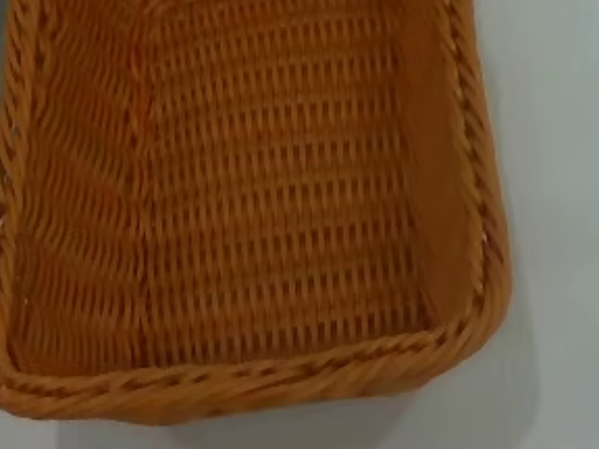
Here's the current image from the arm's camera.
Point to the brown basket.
(240, 113)
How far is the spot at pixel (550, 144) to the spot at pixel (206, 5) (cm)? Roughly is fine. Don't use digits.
Nineteen centimetres
